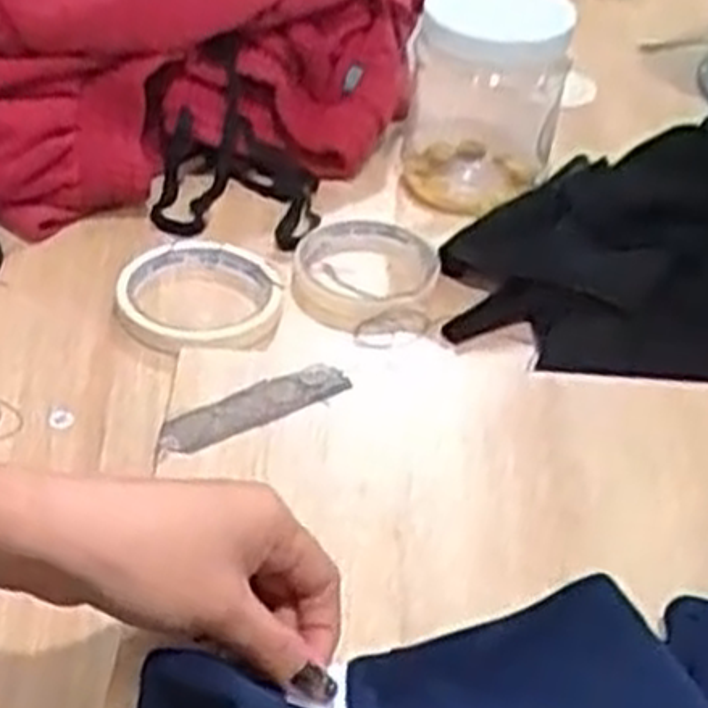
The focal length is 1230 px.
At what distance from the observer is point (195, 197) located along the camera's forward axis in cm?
80.1

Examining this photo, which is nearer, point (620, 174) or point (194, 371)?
point (194, 371)

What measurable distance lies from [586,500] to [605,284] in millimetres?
222

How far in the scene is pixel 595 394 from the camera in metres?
0.62

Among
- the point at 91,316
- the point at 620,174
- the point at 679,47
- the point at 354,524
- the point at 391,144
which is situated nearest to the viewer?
the point at 354,524

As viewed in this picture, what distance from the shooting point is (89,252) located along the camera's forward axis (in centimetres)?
73.6

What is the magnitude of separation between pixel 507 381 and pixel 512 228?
17.4 centimetres

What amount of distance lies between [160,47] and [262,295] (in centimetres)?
17.9

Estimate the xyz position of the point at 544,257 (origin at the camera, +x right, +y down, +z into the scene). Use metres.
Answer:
(0.112, -0.057, 0.748)

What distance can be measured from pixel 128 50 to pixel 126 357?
20.8 cm

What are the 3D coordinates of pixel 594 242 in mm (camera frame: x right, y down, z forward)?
(144, -67, 763)

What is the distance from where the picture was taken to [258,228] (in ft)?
2.56

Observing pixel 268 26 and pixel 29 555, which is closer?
pixel 29 555

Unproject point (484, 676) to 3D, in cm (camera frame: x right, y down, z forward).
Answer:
(4.8, 12.0, 45.7)

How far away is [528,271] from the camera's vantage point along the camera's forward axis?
29.30 inches

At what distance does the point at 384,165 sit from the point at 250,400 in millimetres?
300

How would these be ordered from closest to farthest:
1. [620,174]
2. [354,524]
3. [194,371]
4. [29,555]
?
1. [29,555]
2. [354,524]
3. [194,371]
4. [620,174]

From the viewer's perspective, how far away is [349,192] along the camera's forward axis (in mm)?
816

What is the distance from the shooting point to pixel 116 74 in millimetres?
759

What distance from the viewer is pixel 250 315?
2.307 feet

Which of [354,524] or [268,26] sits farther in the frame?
[268,26]

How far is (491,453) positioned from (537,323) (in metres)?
0.16

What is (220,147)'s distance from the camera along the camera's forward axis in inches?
31.48
